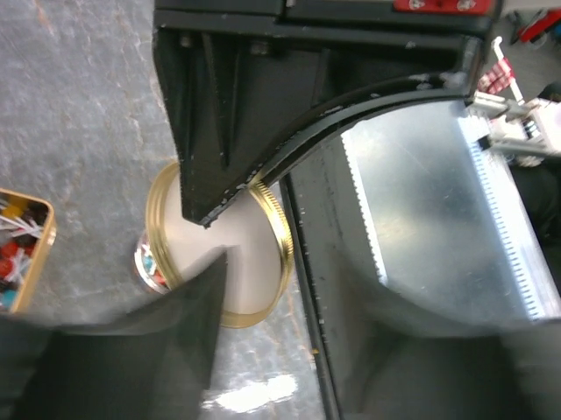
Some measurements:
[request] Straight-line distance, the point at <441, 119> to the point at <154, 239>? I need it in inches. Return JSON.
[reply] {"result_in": 27.8}
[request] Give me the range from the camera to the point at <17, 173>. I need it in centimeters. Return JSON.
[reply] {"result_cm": 33.9}
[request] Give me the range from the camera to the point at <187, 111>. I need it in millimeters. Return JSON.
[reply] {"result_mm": 132}
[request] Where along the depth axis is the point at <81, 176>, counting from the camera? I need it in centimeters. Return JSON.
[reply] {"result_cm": 36.6}
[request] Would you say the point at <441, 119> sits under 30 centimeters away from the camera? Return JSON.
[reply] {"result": false}
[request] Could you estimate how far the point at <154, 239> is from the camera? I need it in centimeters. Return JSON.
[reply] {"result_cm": 18.2}
